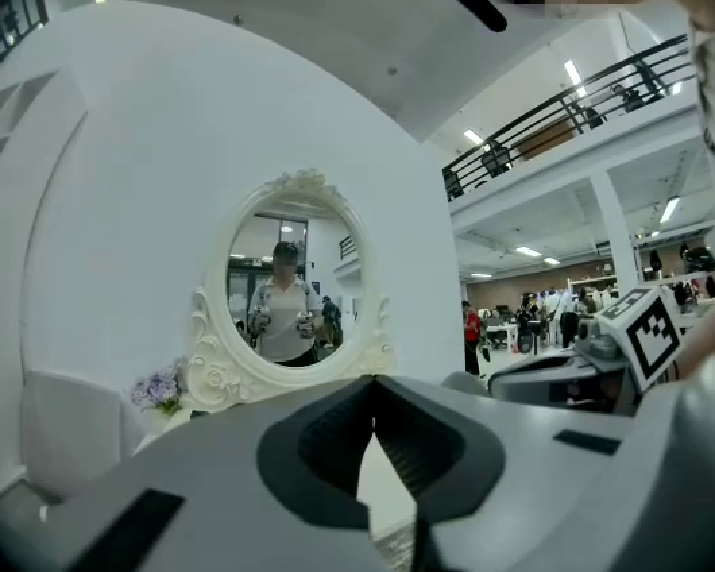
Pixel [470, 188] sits 303.9 cm from the camera.
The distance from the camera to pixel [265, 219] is 60.3 cm.
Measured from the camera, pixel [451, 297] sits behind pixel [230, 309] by 44.4 cm.
